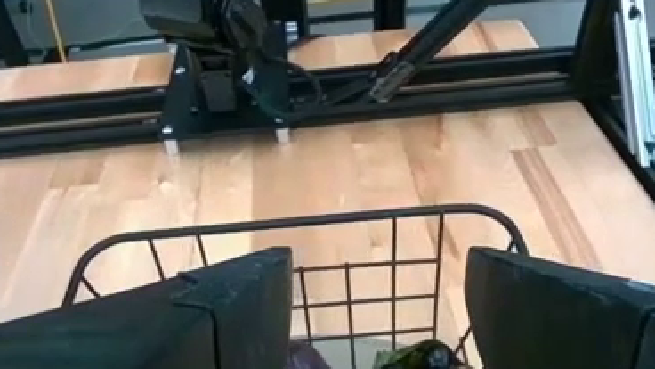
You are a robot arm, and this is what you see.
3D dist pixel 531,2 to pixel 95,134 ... 220 centimeters
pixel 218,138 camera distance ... 56 centimeters
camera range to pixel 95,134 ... 55 centimeters
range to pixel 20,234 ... 48 centimeters
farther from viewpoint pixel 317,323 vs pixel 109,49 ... Pixel 109,49
